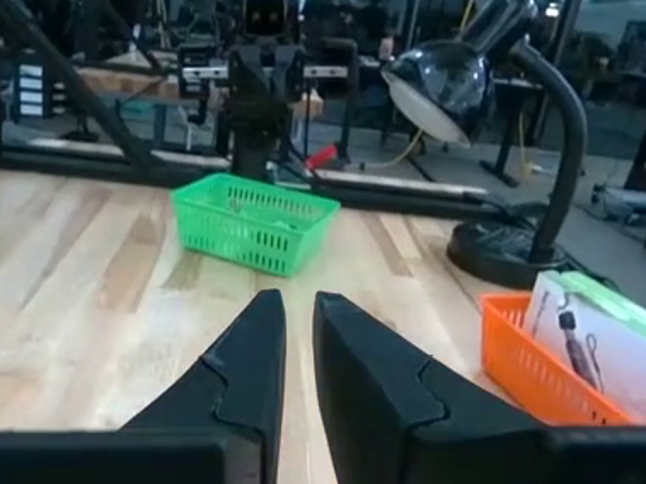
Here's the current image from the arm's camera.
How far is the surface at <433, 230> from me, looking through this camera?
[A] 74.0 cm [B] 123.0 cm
[A] 74.0 cm
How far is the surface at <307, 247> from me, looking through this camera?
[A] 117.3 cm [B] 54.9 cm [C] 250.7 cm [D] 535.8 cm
[B] 54.9 cm
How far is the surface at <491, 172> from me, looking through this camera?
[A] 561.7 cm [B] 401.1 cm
[B] 401.1 cm
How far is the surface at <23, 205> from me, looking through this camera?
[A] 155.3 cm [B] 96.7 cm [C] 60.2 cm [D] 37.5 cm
[C] 60.2 cm
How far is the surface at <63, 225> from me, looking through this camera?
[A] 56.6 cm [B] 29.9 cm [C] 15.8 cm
[A] 56.6 cm
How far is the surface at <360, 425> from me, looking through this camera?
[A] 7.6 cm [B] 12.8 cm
[A] 7.6 cm
